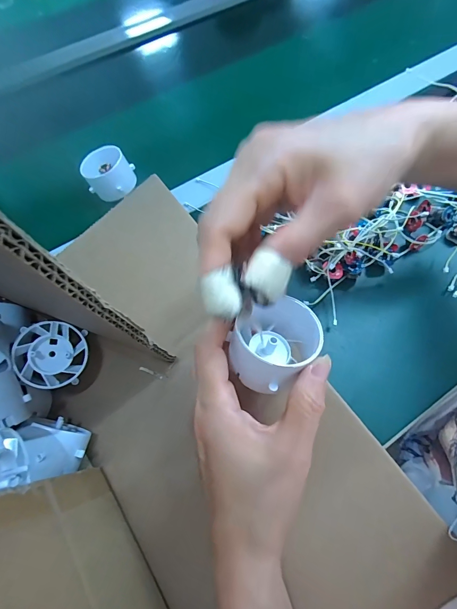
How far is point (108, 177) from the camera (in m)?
0.344
